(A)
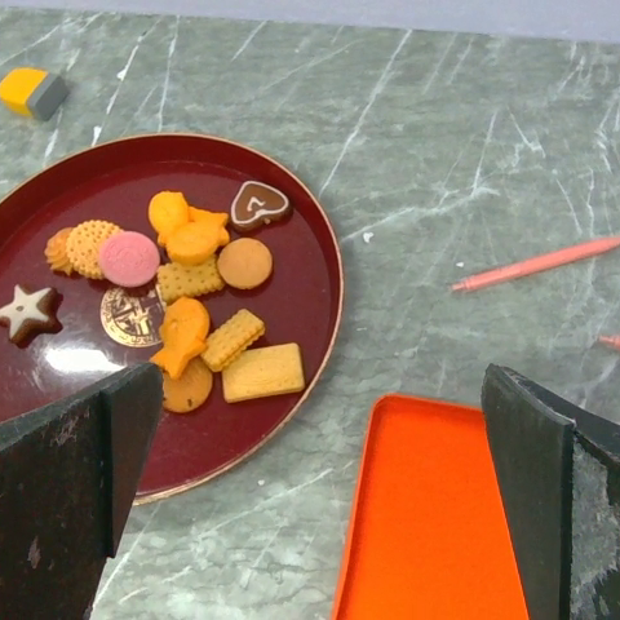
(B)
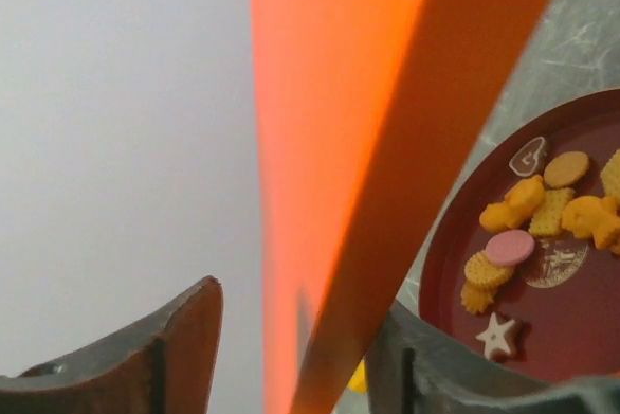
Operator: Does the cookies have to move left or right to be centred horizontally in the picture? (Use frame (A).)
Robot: Right.
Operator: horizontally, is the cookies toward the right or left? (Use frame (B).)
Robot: Right.
